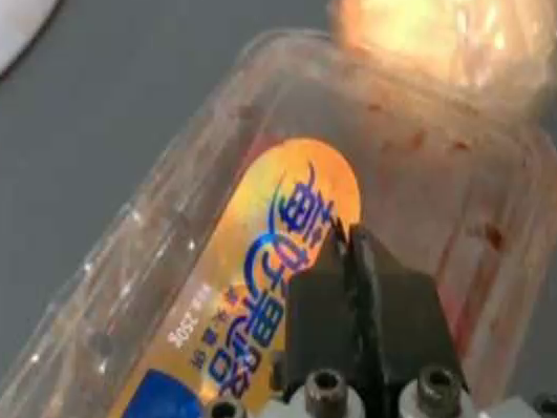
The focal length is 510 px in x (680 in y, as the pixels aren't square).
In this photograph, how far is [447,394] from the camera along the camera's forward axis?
0.086 metres

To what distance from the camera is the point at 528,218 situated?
0.161m

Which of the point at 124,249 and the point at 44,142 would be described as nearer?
the point at 124,249

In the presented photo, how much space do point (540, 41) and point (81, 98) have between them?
19.6cm

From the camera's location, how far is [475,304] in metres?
0.151

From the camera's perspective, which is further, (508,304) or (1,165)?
(1,165)

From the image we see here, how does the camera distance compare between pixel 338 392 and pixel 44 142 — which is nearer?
pixel 338 392

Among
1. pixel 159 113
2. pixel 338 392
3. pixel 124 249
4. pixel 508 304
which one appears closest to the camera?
pixel 338 392

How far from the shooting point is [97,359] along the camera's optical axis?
0.564 ft

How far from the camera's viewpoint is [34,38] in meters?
0.281

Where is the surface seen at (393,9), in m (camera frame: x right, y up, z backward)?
(0.038, 0.048, -0.167)

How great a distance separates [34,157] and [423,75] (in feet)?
0.560

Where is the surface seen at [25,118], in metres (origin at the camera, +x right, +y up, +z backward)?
(-0.119, 0.032, -0.249)

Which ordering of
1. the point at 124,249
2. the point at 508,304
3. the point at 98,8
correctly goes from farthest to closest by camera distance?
the point at 98,8 → the point at 124,249 → the point at 508,304

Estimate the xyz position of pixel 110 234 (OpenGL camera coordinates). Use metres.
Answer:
(-0.064, -0.008, -0.201)

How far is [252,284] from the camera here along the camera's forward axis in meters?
0.131

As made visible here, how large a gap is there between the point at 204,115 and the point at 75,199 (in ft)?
0.195

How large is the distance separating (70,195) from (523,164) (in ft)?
0.579

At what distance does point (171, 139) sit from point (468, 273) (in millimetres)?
129

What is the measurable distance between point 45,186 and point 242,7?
0.363 feet

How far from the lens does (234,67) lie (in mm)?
232

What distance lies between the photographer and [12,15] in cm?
24.9

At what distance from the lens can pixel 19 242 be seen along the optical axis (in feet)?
0.693
